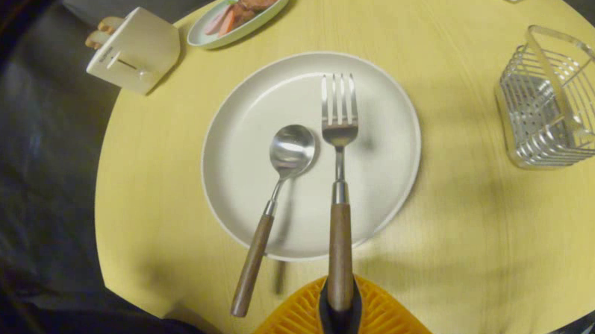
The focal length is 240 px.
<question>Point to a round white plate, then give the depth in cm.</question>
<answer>383,156, 19.7 centimeters</answer>
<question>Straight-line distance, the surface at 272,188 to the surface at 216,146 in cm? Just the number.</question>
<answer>8.4</answer>
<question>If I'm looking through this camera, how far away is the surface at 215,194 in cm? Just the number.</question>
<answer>23.5</answer>
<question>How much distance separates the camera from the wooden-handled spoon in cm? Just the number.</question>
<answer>22.2</answer>
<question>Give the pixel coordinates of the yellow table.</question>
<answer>480,238</answer>
